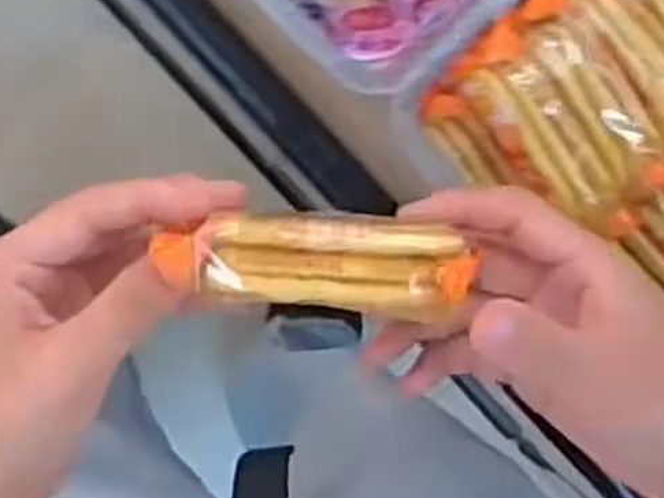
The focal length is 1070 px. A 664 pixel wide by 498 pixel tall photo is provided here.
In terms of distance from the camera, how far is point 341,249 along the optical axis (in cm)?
31.5

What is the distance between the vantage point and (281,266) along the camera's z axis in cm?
31.5

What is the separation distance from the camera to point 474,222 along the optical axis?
34.9 cm

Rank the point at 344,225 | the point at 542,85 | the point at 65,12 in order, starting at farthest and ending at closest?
the point at 65,12, the point at 542,85, the point at 344,225

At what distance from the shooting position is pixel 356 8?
473 millimetres

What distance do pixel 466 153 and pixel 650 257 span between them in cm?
10.1

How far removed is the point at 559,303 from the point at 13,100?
3.115 feet

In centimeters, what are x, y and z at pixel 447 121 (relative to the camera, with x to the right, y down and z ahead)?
(5.0, -5.6, 46.9)

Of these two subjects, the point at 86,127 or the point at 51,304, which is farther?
the point at 86,127

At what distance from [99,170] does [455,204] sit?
893mm

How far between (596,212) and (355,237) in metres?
0.17

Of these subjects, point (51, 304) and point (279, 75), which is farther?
point (279, 75)

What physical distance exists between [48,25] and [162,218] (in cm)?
89.4

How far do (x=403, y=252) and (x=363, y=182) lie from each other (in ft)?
0.81

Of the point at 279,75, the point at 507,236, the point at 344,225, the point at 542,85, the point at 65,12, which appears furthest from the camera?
the point at 65,12

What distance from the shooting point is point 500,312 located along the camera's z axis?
1.002ft

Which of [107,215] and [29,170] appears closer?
[107,215]

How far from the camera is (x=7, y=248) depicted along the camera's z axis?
0.31m

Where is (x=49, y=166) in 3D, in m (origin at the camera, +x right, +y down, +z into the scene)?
(-0.317, -0.093, 1.195)

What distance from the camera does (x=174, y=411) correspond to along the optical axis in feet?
3.76

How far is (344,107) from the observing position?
0.53 metres

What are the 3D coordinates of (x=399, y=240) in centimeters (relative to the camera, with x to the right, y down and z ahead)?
(2.0, -0.3, 31.6)

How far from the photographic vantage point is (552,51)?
43.6cm
